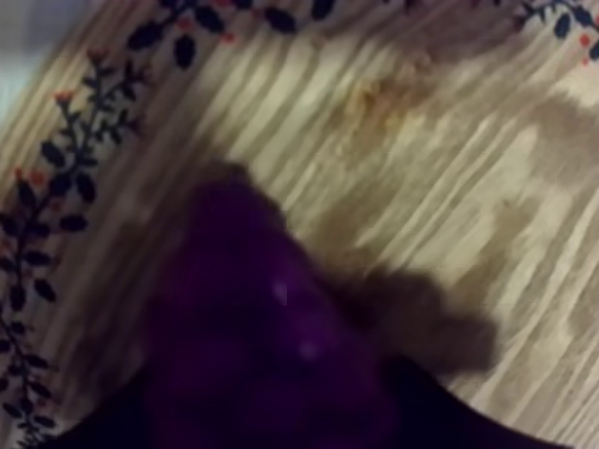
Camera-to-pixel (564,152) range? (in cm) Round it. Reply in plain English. 12 centimeters, roughly.
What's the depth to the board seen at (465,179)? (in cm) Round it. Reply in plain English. 12 centimeters.
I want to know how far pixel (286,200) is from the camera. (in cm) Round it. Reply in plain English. That's 12 centimeters.
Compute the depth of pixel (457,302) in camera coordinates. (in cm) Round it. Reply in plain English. Depth: 13 centimeters.
